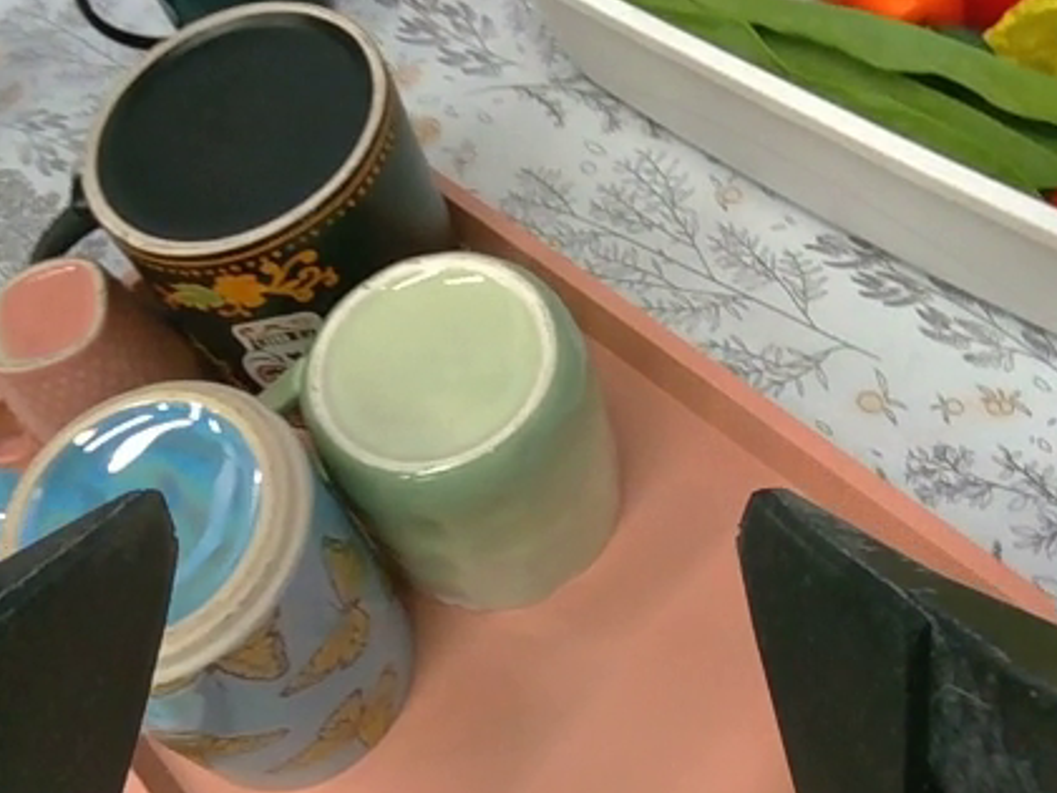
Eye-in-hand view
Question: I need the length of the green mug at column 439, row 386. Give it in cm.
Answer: 11.4 centimeters.

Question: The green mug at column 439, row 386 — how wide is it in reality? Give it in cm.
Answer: 7.8 centimeters.

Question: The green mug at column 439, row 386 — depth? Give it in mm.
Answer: 301 millimeters.

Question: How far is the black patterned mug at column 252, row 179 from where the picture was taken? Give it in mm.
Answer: 325 millimeters.

